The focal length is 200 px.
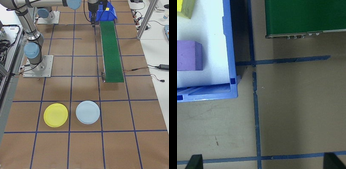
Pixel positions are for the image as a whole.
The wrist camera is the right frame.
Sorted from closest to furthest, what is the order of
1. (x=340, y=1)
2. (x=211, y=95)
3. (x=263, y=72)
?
(x=211, y=95), (x=340, y=1), (x=263, y=72)

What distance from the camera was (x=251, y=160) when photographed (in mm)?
490

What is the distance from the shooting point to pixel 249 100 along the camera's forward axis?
1.565 ft

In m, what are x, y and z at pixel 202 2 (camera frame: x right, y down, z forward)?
(-0.129, -0.178, 0.423)

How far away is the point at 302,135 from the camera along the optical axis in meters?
0.49

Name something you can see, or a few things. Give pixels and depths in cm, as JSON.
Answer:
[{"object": "purple block", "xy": [184, 55], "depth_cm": 37.1}]

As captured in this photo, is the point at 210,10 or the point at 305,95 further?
the point at 305,95

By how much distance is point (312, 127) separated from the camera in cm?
48.9

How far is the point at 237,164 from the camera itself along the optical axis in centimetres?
49.0

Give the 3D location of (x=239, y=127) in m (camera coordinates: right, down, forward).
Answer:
(-0.054, 0.106, 0.482)

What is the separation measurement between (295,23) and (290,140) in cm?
27.6

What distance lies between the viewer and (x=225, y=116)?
18.82 inches

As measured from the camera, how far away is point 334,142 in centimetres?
49.5

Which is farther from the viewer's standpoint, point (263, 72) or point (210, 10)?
point (263, 72)

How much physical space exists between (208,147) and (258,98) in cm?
17.5

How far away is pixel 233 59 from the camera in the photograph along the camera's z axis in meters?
0.34

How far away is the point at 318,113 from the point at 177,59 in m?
0.34

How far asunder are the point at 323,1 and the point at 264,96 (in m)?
0.24
